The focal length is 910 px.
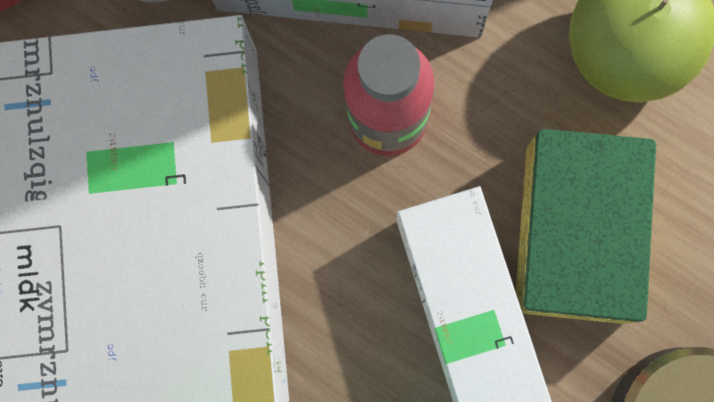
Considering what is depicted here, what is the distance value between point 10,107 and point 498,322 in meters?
0.282

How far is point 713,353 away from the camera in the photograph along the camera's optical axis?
480mm

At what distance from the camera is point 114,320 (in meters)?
0.466

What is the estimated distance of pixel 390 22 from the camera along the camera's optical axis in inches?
21.22

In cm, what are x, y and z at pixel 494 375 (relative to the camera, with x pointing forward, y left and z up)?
(47.6, -7.2, -9.1)

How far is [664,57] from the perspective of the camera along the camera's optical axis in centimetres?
47.4

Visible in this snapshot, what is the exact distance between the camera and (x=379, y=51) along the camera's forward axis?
44.2 cm

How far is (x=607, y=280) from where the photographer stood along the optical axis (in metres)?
0.481

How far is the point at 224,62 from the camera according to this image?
1.595 feet

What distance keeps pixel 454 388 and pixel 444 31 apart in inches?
8.22

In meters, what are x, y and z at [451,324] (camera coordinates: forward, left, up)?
(0.481, -0.050, -0.065)

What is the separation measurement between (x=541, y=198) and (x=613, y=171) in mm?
41

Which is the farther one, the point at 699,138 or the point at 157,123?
the point at 699,138

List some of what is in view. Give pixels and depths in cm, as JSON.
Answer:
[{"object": "sponge", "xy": [586, 226], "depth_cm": 48.6}, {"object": "bottle", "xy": [388, 95], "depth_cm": 43.9}]

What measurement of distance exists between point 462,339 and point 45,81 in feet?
0.853

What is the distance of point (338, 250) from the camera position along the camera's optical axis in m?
0.528

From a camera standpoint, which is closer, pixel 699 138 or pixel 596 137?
pixel 596 137
